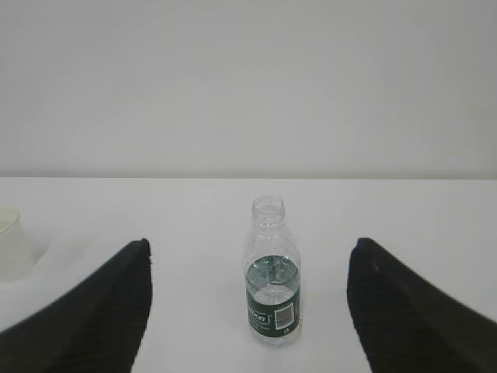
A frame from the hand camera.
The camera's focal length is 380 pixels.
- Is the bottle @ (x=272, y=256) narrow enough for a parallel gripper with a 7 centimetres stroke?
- yes
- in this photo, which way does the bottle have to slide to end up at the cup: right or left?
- left
